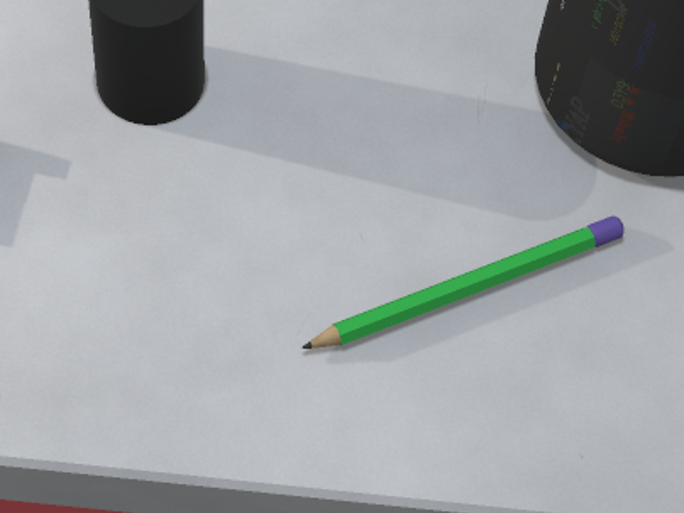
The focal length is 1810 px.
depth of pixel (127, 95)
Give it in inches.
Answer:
around 21.0 inches
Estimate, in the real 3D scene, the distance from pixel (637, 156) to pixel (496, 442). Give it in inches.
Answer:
around 3.8 inches
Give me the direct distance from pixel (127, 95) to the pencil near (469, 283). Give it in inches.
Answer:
around 4.5 inches
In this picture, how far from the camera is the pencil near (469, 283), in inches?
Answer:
around 20.5 inches
